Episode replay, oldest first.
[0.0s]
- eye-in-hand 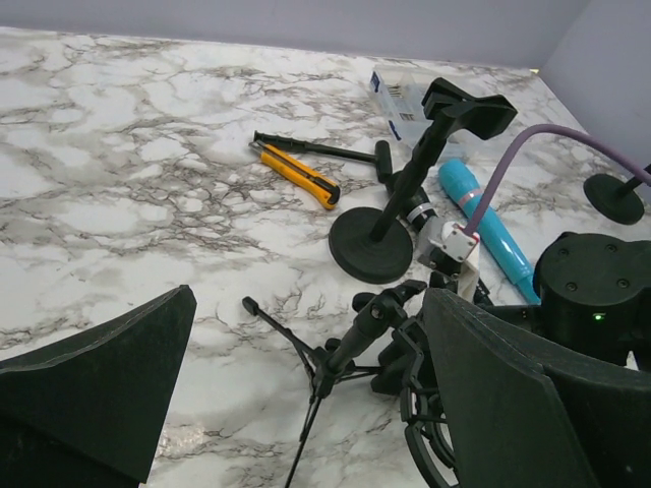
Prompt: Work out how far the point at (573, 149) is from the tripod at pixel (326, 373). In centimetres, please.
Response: Roughly 72.7 centimetres

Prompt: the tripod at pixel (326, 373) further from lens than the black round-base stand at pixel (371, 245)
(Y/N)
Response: N

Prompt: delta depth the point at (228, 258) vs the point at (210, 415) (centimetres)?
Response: Roughly 9.2 centimetres

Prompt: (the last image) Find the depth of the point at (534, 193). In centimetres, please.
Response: Roughly 66.6 centimetres

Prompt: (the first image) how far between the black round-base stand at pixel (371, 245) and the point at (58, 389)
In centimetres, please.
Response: Roughly 43.1 centimetres

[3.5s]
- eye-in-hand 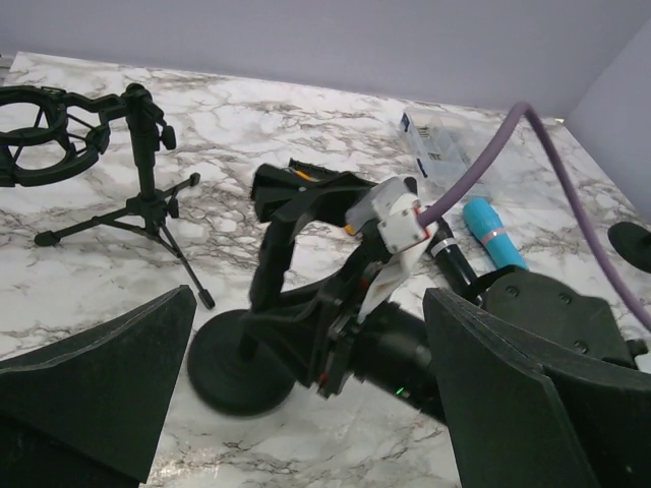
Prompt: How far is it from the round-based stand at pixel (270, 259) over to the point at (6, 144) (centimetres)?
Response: Roughly 18.1 centimetres

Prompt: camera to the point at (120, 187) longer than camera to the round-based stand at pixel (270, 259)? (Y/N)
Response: Y

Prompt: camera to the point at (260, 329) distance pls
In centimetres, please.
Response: Roughly 31.0 centimetres

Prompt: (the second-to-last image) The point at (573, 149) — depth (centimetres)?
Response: Roughly 78.1 centimetres

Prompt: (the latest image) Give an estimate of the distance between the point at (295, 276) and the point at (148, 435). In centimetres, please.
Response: Roughly 37.6 centimetres

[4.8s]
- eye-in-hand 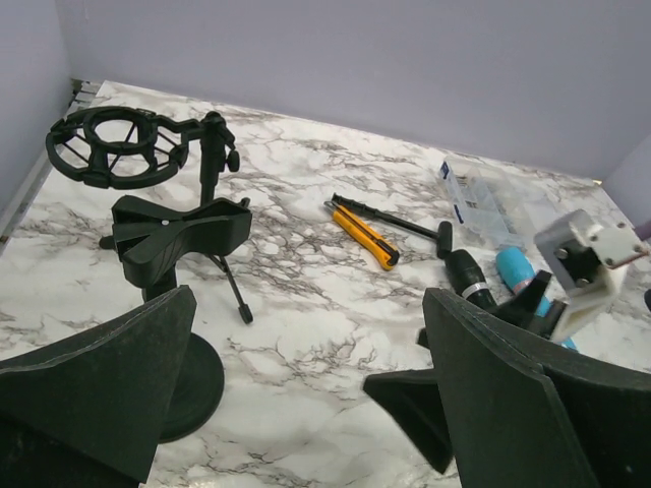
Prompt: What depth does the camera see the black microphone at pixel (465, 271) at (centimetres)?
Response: Roughly 56.2 centimetres

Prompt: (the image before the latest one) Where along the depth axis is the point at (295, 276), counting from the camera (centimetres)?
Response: Roughly 48.6 centimetres

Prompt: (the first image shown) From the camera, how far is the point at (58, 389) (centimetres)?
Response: Roughly 7.4 centimetres

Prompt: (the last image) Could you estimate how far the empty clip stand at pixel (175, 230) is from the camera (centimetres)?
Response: Roughly 22.6 centimetres

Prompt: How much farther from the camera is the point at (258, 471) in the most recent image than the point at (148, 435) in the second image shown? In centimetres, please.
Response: 24.7 centimetres

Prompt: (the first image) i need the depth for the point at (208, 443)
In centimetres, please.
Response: Roughly 34.4 centimetres

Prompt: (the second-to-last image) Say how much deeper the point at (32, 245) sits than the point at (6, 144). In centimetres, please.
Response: Roughly 17.1 centimetres

